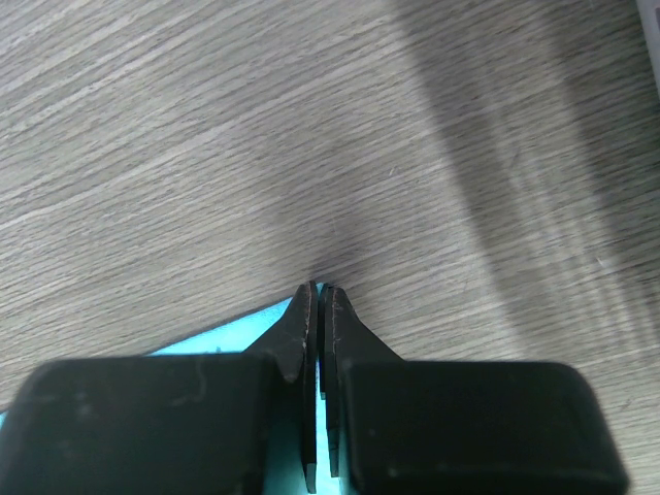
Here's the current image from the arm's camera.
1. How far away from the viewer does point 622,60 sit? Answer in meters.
0.122
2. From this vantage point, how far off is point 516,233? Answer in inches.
5.4
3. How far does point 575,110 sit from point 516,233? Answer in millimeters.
42
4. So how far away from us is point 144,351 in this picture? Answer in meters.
0.169
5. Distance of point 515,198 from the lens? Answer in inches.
5.3
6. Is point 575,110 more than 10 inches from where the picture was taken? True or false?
False.
